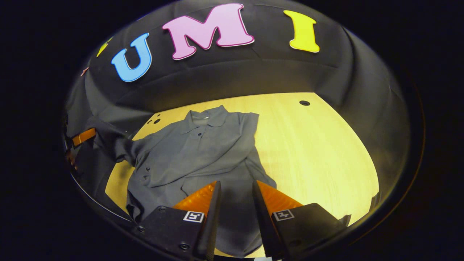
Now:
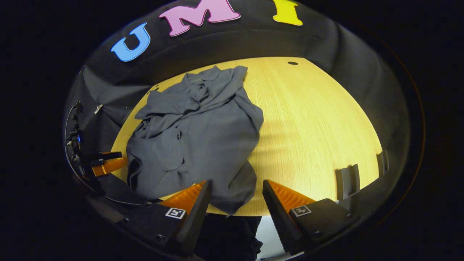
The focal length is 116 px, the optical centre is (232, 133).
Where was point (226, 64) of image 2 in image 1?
[233, 102]
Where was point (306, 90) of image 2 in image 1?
[321, 145]
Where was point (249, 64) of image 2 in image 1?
[258, 102]
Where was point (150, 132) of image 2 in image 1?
[152, 184]
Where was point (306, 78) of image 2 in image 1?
[320, 126]
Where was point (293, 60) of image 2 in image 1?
[305, 98]
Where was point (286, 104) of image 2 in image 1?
[300, 168]
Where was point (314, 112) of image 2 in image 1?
[326, 176]
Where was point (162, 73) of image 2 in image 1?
[163, 103]
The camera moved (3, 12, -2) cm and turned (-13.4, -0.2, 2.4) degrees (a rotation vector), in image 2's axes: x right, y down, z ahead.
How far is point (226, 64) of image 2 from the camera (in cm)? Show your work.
Match in image 1: (233, 102)
Lens distortion: too large to triangulate
Depth ≈ 54.1 cm
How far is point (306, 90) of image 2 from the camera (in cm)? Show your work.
Match in image 1: (321, 145)
Lens distortion: too large to triangulate
Depth ≈ 29.1 cm
